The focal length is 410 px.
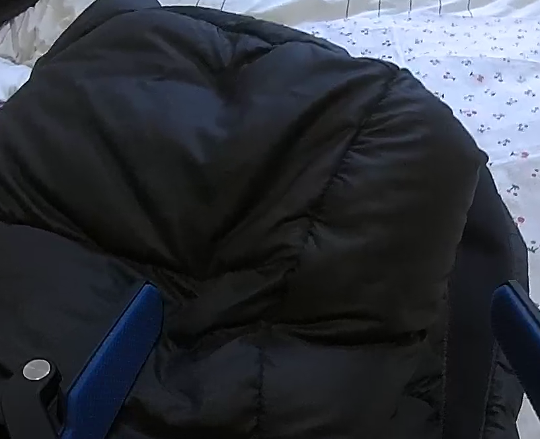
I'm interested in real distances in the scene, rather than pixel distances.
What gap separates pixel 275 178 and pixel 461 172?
6.6cm

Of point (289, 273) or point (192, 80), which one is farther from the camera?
point (192, 80)

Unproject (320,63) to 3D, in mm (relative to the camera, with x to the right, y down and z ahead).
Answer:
(19, -60, 148)

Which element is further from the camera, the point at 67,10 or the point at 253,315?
the point at 67,10

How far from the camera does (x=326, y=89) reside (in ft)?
0.455

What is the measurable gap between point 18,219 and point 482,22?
696mm

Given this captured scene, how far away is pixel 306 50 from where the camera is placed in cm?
15.5

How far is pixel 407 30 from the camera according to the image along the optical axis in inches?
22.05

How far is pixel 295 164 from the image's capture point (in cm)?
13.0

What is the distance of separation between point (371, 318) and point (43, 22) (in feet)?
2.880

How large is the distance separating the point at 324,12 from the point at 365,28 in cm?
11.0

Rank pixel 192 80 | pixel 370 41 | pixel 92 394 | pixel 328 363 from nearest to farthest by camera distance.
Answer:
pixel 92 394, pixel 328 363, pixel 192 80, pixel 370 41

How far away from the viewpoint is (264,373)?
0.365 feet

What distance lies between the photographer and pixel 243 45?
0.171 meters

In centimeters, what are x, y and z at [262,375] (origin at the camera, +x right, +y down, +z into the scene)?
(-0.3, 4.5, 11.1)

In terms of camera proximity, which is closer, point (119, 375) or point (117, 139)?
point (119, 375)

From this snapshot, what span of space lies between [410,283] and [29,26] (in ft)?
2.947

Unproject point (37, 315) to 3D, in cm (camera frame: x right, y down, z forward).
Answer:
(-7.8, 3.3, 11.7)

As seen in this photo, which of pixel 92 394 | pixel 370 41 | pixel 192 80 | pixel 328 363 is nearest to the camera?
pixel 92 394

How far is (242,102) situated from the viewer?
0.146 meters

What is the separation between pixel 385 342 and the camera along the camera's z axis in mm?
124

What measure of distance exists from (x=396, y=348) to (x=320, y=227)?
0.047 m

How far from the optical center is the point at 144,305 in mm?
102
